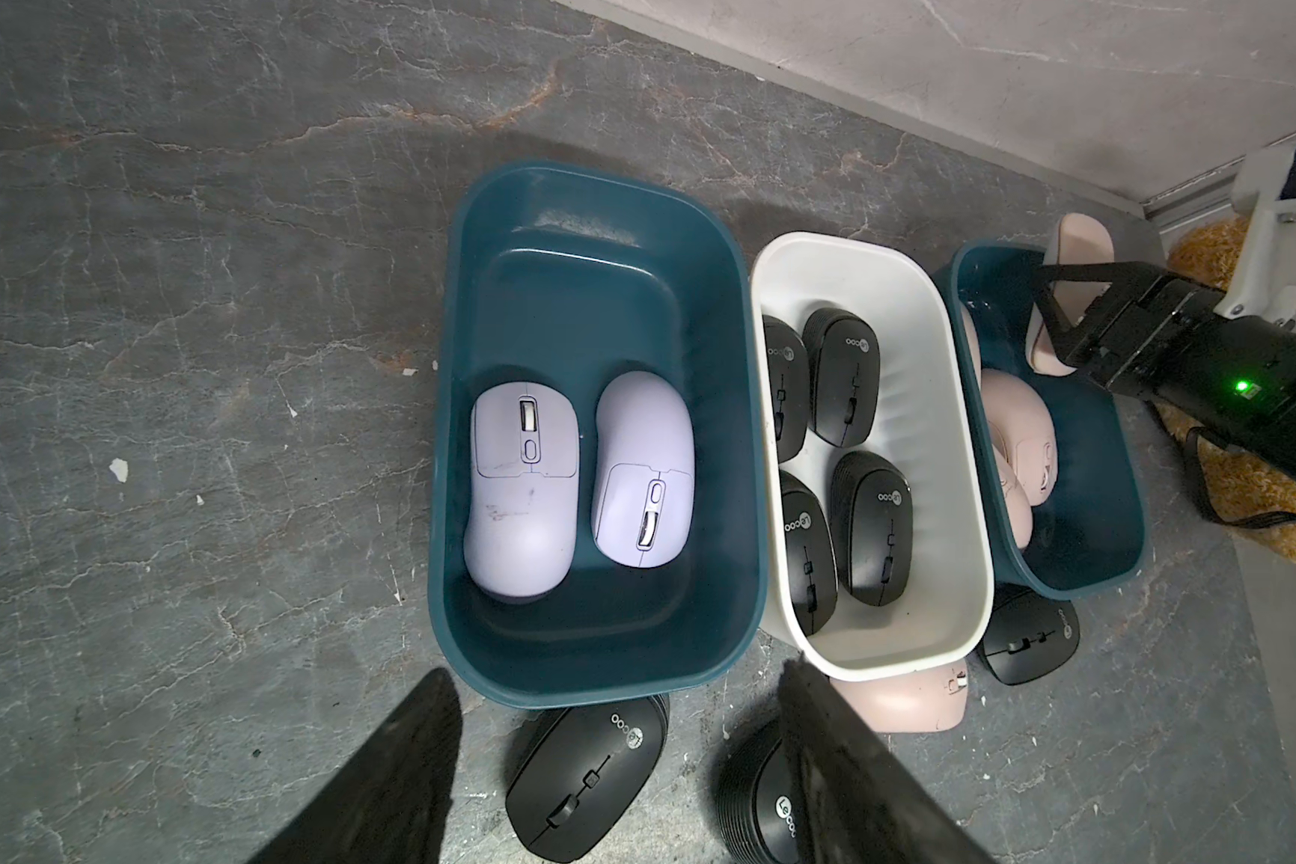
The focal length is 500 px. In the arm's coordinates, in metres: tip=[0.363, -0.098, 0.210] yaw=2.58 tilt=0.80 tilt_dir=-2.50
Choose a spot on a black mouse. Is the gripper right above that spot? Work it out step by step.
Black mouse: pixel (595, 747)
Spot straight below the gripper: (498, 615)
Error right in the picture ~ 0.049 m
Error up in the picture ~ -0.059 m
Picture right, in the arm's axes = (cos(yaw), sin(yaw)) = (cos(2.58), sin(2.58)) = (-0.846, 0.533)
Picture up, in the arm's axes = (-sin(yaw), cos(yaw)) = (-0.533, -0.846)
Move = error right * picture right + error up * picture up = 0.049 * (-0.846, 0.533) + (-0.059) * (-0.533, -0.846) = (-0.010, 0.076) m
New position = tip + move = (0.363, -0.098) + (-0.010, 0.076) = (0.353, -0.022) m
Distance to move = sqrt((-0.010)**2 + 0.076**2) = 0.077 m
Lined up (within 0.02 m)? 0.077 >= 0.02, so no
